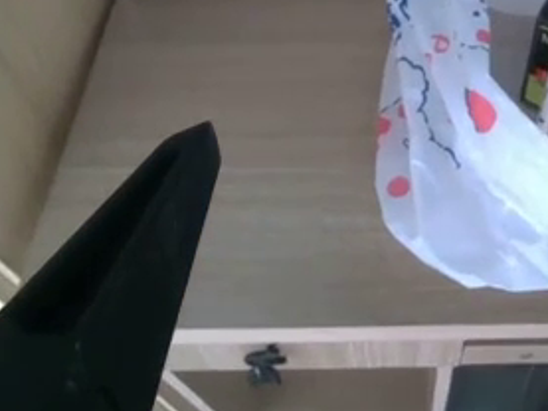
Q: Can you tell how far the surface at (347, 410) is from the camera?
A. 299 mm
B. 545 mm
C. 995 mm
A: C
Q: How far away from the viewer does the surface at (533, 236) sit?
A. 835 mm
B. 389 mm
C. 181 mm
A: B
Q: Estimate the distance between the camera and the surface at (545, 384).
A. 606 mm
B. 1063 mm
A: B
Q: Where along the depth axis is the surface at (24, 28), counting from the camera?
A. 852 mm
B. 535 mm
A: B
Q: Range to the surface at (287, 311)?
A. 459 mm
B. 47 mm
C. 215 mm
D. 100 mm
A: A
